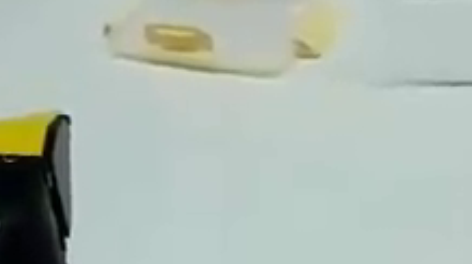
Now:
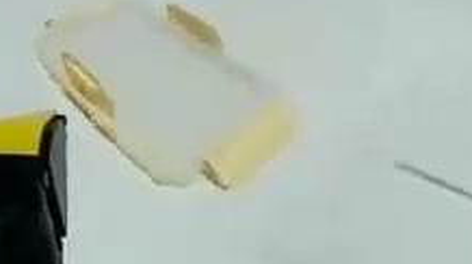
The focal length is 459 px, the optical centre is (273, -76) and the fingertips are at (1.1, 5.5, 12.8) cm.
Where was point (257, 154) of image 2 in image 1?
[324, 29]
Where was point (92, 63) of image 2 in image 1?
[178, 22]
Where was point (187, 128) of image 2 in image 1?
[266, 35]
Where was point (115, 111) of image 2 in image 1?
[212, 43]
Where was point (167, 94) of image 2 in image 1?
[235, 24]
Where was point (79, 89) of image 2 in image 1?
[168, 47]
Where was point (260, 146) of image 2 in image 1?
[327, 23]
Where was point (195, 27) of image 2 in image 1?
out of view
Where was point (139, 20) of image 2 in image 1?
out of view
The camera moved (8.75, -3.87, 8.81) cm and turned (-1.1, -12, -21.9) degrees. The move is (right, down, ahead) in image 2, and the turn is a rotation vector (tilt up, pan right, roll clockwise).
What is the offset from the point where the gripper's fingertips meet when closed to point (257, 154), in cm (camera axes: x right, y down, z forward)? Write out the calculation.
Match in image 1: (324, 29)
Lens distortion: large, but it mostly cancels out here
Without the rotation = (324, 29) rotated by (1.1, 12, 21.9) degrees = (379, 54)
Disparity in x = 379 - 257 = 122 px
Pixels from centre = 379 - 273 = 106 px
Depth = (focal length * move right - pixels from centre * move ahead) / disparity = (459 * 8.75 - 106 * 8.81) / 122 = (4016.25 - 933.86) / 122 = 3082.39 / 122 = 25.3 cm
Right of the camera ~ -1.0 cm
Down from the camera ~ 14.0 cm
Offset = (right, down, depth) - fingertips = (-1.0, 14.0, 25.3) - (1.1, 5.5, 12.8) = (-2.1, 8.5, 12.5) cm
Would the fingertips close on that exact spot? no
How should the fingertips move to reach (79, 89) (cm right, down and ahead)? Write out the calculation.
Match in image 1: (168, 47)
Lens distortion: too large to triangulate
Estimated depth ~ 26.5 cm
Right of the camera ~ -12.6 cm
Down from the camera ~ 10.8 cm
Offset = (right, down, depth) - fingertips = (-12.6, 10.8, 26.5) - (1.1, 5.5, 12.8) = (-13.7, 5.3, 13.7) cm
Would the fingertips close on that exact spot? no
